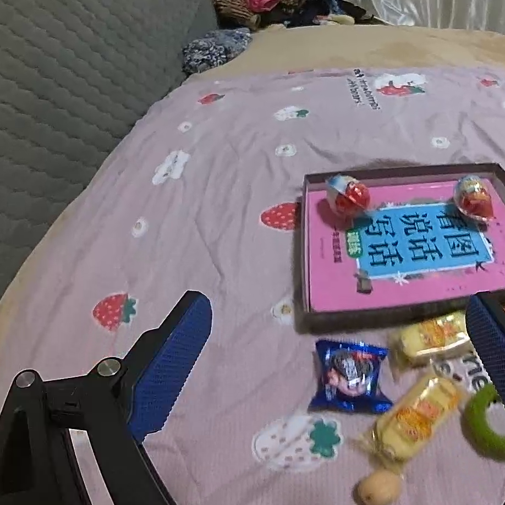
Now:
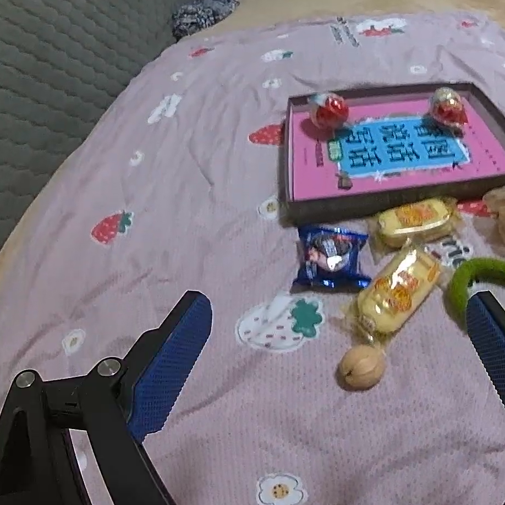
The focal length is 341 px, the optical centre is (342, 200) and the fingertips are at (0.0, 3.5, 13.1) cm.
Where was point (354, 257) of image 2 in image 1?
[375, 381]
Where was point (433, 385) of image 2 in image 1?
[445, 504]
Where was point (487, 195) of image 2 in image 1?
out of view
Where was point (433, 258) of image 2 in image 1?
[454, 383]
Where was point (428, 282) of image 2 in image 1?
[448, 410]
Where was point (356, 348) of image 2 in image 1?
[376, 474]
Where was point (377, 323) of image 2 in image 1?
[396, 451]
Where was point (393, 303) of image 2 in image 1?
[413, 433]
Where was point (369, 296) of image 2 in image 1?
[390, 425]
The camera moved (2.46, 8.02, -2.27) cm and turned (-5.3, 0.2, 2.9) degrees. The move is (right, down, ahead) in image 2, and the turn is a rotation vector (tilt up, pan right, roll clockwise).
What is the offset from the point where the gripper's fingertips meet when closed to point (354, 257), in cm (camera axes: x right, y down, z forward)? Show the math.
In image 1: (375, 381)
Lens distortion: too large to triangulate
Estimated depth ≈ 30.7 cm
Right of the camera = (x − centre x) × depth / focal length = (354 − 342) × 30.7 / 341 = 1.1 cm
Down from the camera = (y − centre y) × depth / focal length = (257 − 200) × 30.7 / 341 = 5.1 cm
Offset = (right, down, depth) − fingertips = (1.1, 5.1, 30.7) − (0.0, 3.5, 13.1) = (1.1, 1.6, 17.6) cm
If I closed now, would that point be between the fingertips? no
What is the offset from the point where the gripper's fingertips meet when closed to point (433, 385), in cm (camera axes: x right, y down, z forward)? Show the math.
In image 1: (445, 504)
Lens distortion: too large to triangulate
Estimated depth ≈ 22.5 cm
Right of the camera ≈ 7.0 cm
Down from the camera ≈ 14.1 cm
Offset = (right, down, depth) − fingertips = (7.0, 14.1, 22.5) − (0.0, 3.5, 13.1) = (7.0, 10.6, 9.4) cm
If I closed now, would that point be between the fingertips? no
